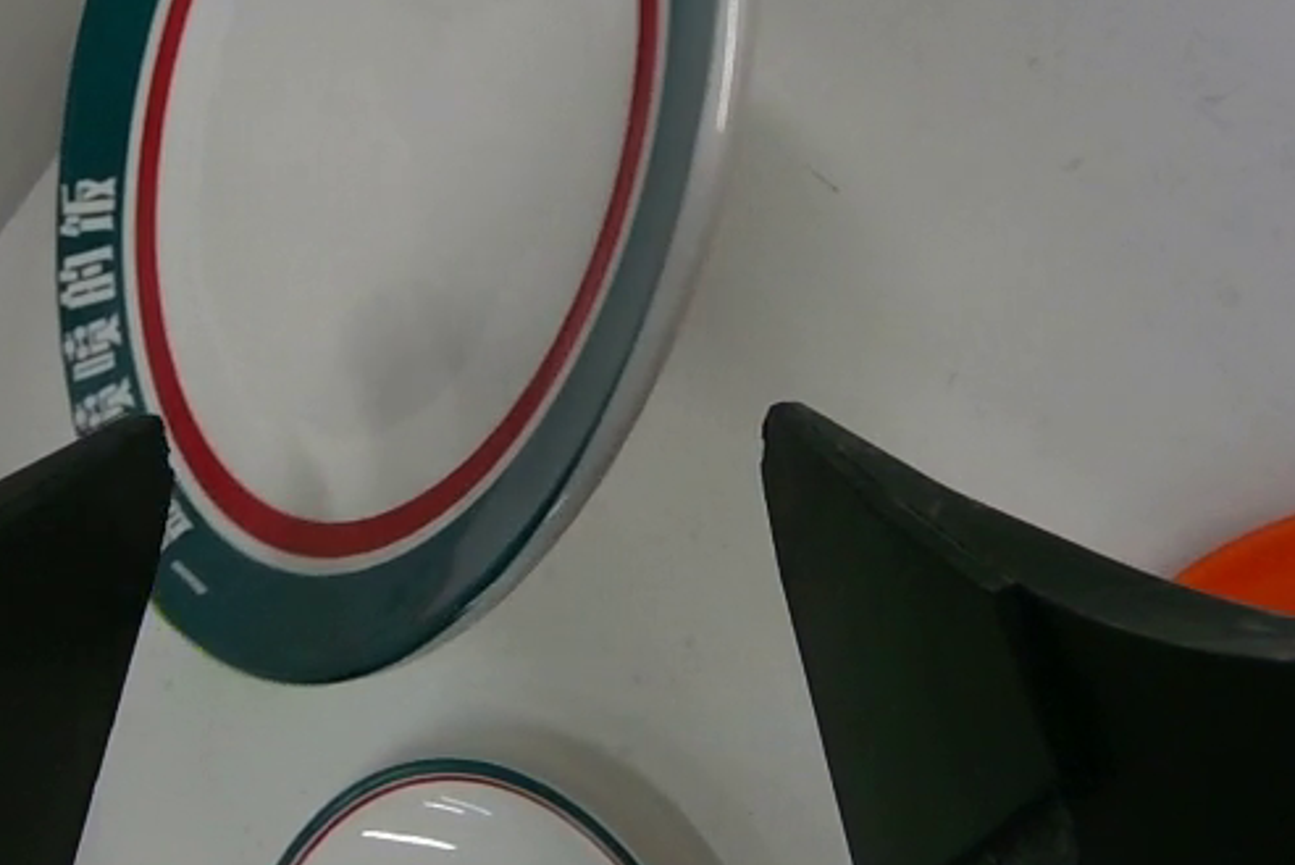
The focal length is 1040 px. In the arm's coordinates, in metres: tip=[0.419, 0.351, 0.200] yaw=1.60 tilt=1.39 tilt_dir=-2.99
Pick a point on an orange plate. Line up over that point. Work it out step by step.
Orange plate: at (1280, 566)
Going straight down, the gripper lands at: (484, 440)
Offset right in the image ≈ 0.098 m
Offset up in the image ≈ -0.005 m
Image right, in the arm's axes = (cos(yaw), sin(yaw)) = (cos(1.60), sin(1.60)) = (-0.029, 1.000)
Image up, in the arm's axes = (-sin(yaw), cos(yaw)) = (-1.000, -0.029)
Move = offset right · image right + offset up · image up = 0.098 · (-0.029, 1.000) + (-0.005) · (-1.000, -0.029) = (0.002, 0.098) m
Goal = tip + move = (0.419, 0.351) + (0.002, 0.098) = (0.421, 0.449) m
Distance to move = √(0.002² + 0.098²) = 0.098 m
Already lined up (within 0.02 m)? 0.098 ≥ 0.02, so no
